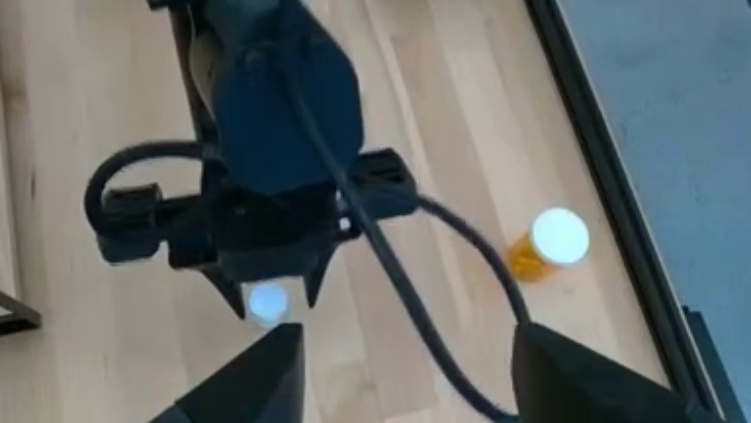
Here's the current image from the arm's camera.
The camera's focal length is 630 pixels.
The camera is separated from the cap near [560, 230] by 0.487 m.
The cap near [560, 230] has a width of 0.044 m.
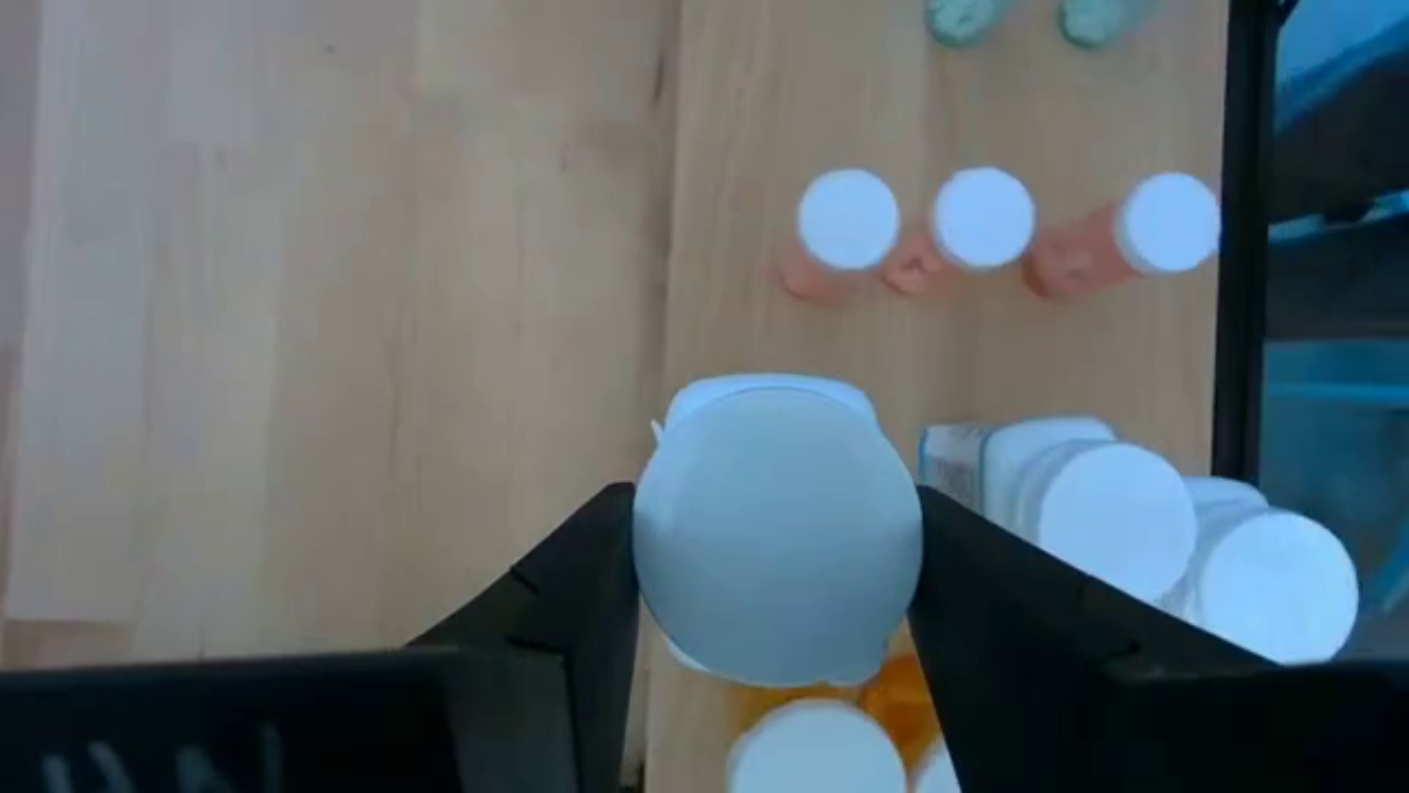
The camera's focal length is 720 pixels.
The camera is separated from the bottle near [1148, 234] by 0.189 m.
The white cap near [848, 210] has a width of 0.027 m.
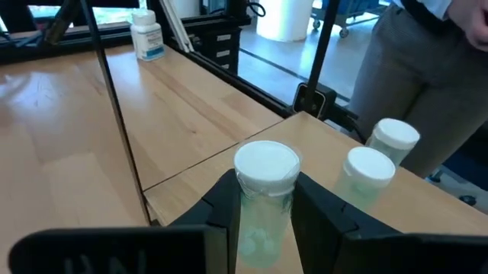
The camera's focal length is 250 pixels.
The camera is separated from the bottle near [146, 33] by 0.452 m.
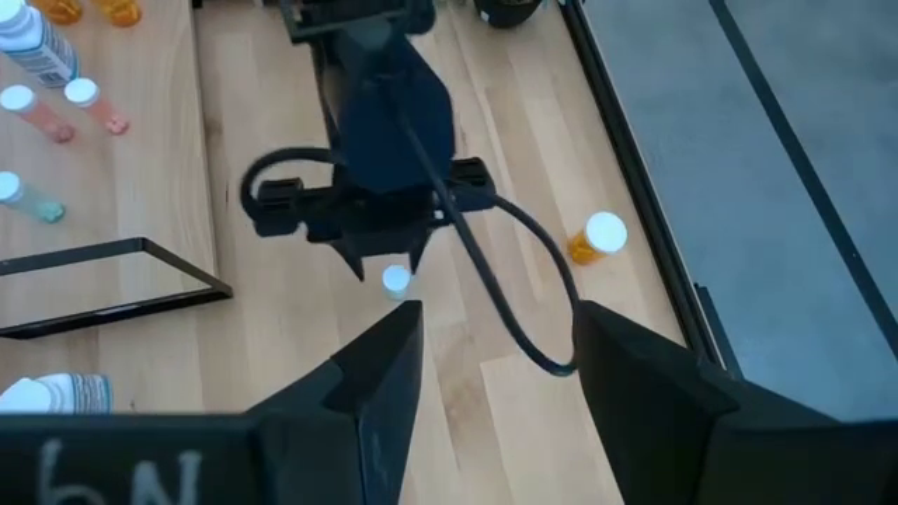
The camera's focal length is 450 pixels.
The camera is separated from the small bottle near [82, 90] by 0.420 m.
